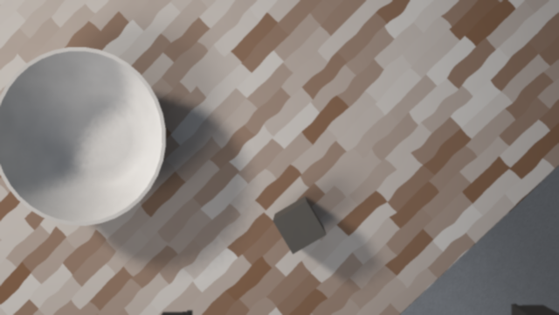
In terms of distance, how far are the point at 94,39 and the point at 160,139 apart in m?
0.112

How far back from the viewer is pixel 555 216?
1168 mm

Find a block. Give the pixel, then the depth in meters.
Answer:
[299,225], 0.298 meters

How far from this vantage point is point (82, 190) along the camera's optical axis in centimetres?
32.4

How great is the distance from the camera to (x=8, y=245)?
0.339 metres

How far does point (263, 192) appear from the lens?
329 millimetres

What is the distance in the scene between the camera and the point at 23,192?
301 millimetres

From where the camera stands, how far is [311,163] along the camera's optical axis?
32.6cm

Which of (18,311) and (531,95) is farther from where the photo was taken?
(18,311)

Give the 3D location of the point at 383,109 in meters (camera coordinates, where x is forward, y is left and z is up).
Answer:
(0.322, -0.088, 0.040)

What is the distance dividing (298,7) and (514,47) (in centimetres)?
18.2

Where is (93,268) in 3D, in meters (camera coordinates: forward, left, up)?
(0.337, 0.164, -0.097)

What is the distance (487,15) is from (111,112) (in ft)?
1.073

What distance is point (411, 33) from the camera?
12.58 inches

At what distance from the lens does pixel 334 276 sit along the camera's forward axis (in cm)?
32.8

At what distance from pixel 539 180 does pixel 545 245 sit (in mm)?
1071

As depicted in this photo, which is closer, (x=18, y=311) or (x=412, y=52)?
(x=412, y=52)

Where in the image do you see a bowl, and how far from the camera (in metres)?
(79, 136), 0.329 metres
